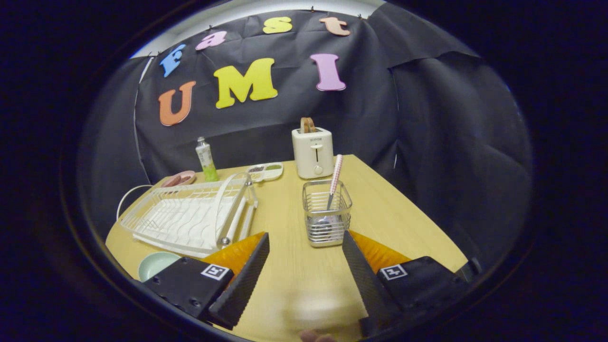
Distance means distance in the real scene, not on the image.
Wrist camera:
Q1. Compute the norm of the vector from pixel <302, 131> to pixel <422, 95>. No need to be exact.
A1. about 65cm

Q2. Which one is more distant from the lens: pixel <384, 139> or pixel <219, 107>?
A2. pixel <384, 139>

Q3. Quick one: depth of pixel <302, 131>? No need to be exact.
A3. about 53cm

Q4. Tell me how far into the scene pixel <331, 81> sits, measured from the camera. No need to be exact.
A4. about 67cm

